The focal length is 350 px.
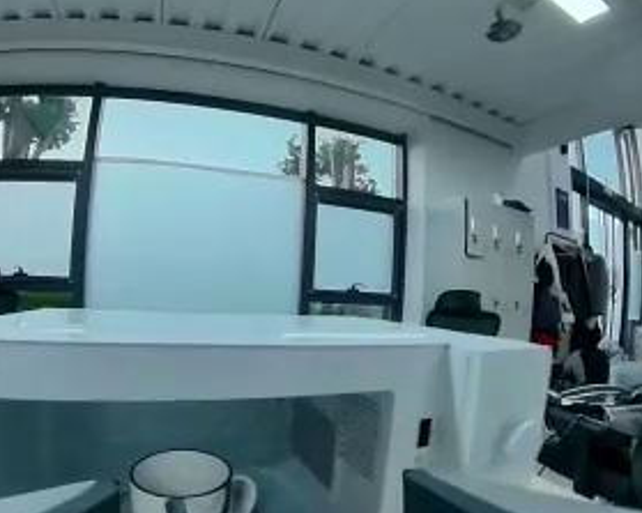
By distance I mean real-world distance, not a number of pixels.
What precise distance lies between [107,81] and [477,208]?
2.946m

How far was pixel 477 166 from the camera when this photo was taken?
130.88 inches

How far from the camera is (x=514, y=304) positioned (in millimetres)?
2707

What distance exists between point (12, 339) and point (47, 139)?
9.459 feet

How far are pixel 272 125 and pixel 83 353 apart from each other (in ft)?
9.561

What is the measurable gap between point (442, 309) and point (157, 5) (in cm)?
271.5

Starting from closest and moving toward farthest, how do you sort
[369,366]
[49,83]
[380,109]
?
[369,366] < [49,83] < [380,109]

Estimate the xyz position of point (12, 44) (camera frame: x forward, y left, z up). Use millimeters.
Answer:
(1719, 2032, 1616)

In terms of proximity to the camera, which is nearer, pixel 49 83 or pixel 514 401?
pixel 514 401

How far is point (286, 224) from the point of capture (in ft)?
9.060

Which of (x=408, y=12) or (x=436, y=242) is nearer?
(x=408, y=12)

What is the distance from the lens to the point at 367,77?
2763mm

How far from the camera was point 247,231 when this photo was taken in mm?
2631

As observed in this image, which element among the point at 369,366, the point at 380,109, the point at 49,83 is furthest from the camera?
the point at 380,109

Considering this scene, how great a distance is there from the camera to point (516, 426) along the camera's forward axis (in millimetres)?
233

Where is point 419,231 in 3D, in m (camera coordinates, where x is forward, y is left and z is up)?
(2.982, -0.834, 0.221)

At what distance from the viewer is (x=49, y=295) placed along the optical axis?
1996mm

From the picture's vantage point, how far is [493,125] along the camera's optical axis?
335.8cm

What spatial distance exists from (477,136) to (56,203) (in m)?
3.741

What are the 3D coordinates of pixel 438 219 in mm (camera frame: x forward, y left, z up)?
(2787, -927, 301)

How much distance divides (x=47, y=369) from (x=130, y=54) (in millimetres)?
2777

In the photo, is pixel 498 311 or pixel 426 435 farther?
pixel 498 311

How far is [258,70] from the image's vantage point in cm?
249.5
